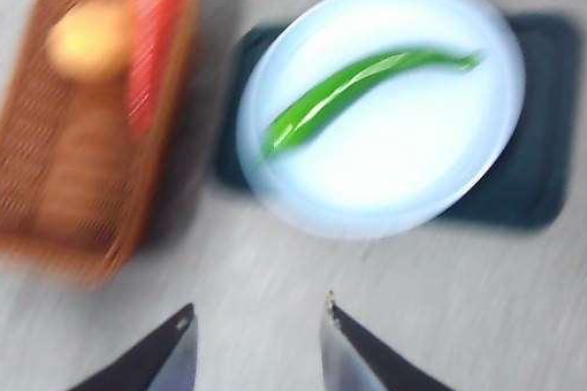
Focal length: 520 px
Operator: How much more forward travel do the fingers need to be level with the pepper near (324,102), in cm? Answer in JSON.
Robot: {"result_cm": 28}
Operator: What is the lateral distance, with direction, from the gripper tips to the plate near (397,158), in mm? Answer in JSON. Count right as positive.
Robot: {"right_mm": 102}
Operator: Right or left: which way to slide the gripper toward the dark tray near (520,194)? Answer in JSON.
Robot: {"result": "right"}
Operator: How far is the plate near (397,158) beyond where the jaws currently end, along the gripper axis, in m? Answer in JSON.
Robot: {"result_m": 0.26}
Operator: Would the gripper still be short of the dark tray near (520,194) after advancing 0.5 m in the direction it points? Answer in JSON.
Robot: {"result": false}
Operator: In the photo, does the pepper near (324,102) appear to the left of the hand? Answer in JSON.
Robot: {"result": false}
